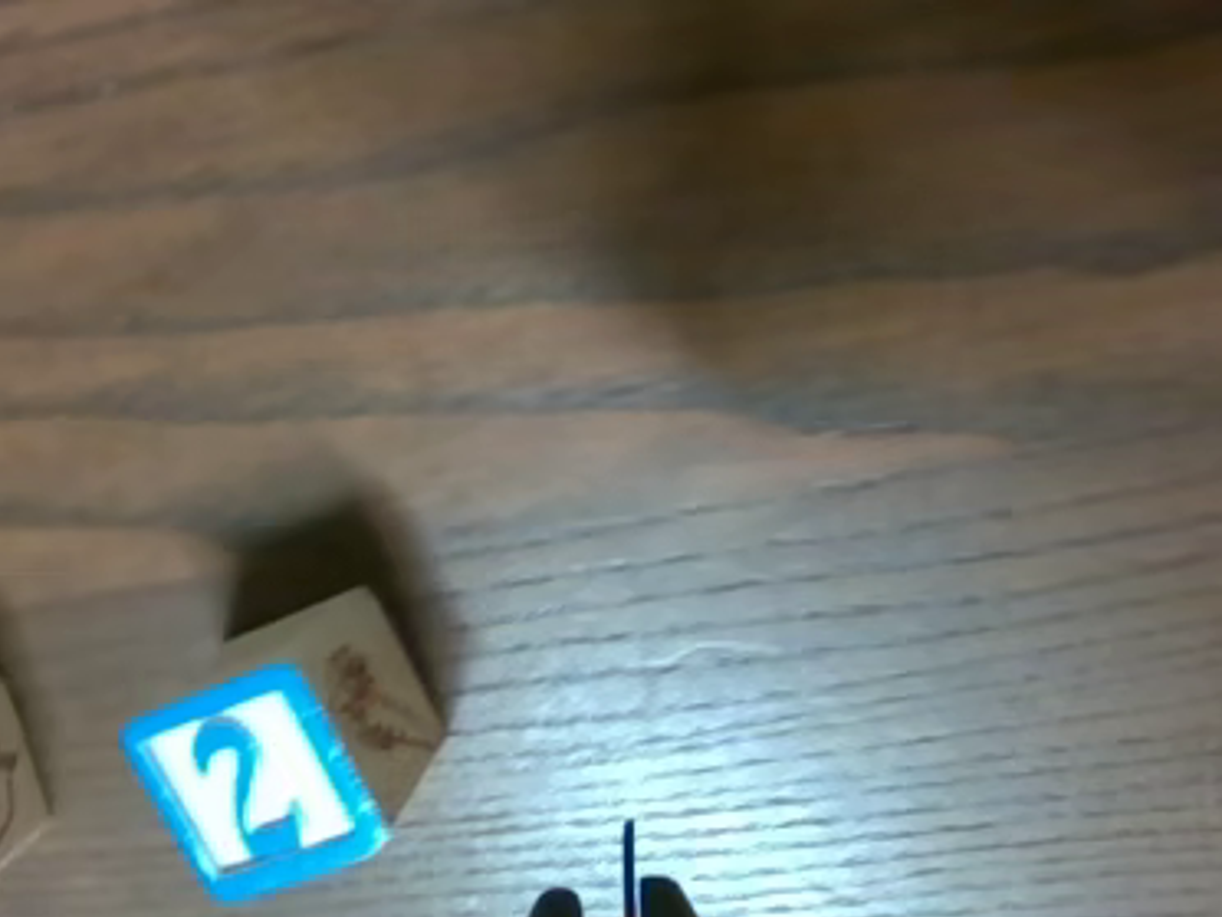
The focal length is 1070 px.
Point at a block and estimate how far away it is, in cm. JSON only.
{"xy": [280, 760], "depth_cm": 14.0}
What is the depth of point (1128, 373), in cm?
13.7
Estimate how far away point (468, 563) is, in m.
0.160
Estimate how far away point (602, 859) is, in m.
0.172
